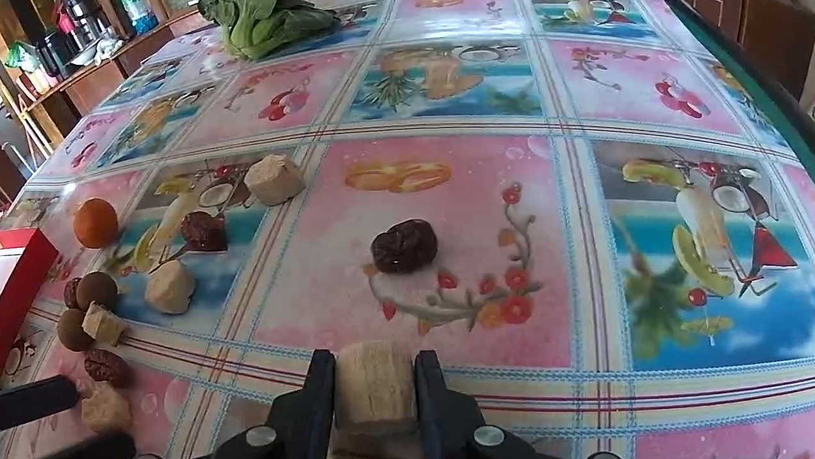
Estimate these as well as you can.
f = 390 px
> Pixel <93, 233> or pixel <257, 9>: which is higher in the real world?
Pixel <257, 9>
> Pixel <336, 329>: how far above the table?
0.0 cm
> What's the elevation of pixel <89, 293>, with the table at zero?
1.8 cm
